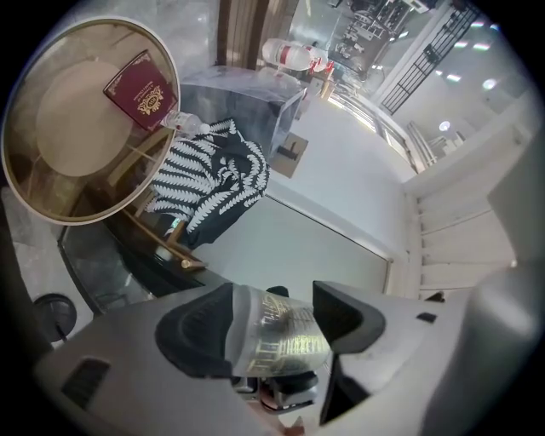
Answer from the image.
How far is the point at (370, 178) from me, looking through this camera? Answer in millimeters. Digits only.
1314
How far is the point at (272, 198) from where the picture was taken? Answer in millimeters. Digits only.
1173
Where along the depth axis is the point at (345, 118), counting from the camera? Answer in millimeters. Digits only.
1790
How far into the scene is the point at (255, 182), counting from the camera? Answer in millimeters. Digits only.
572
